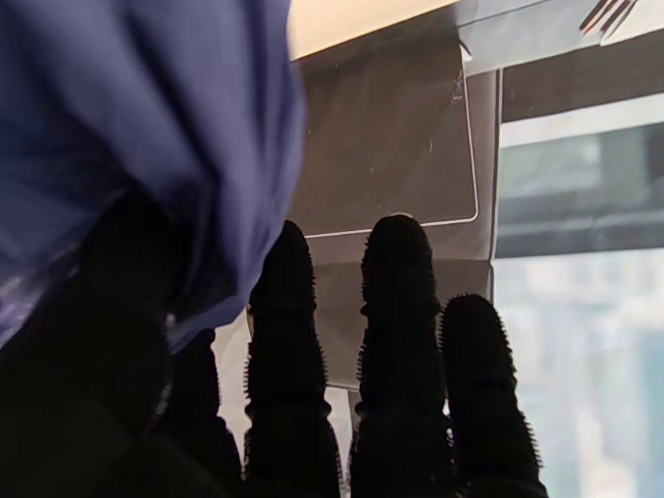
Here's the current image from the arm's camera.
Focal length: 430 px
From the point at (643, 402), how far is the point at (581, 322) in cm? Number only.
Answer:
9.2
Answer this for the image: the point at (351, 295) closer to the camera than the point at (581, 322)? True or false?
Answer:
false
I need to know if the point at (466, 178) is closer than 27 centimetres to the camera. True or false?
Answer:
false
Tell me the distance between the camera and the point at (391, 67). [cm] Number only.
Answer:
49.4
distance camera the point at (643, 402)
[cm] Number only.
Answer:
40.8
Measure how far the point at (391, 67) and the point at (501, 229) are from each other. [cm] Number only.
Answer:
22.1
